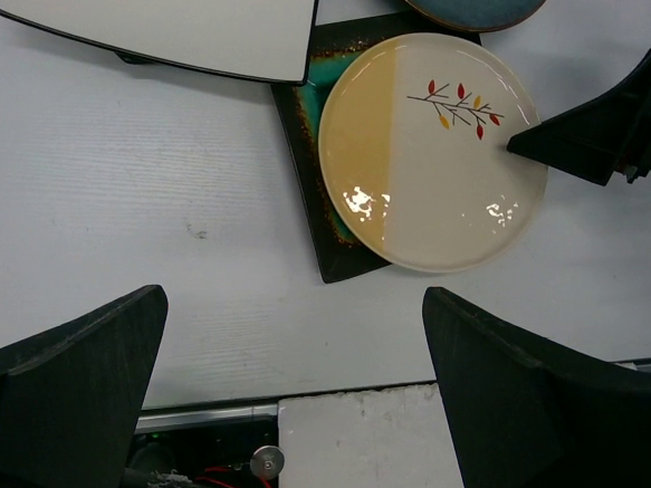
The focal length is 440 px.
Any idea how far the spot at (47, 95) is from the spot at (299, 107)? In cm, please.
19 cm
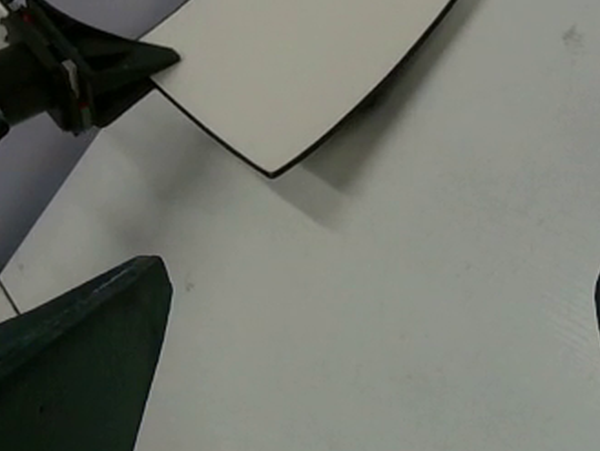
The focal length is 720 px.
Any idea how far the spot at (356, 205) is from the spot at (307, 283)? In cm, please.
7 cm
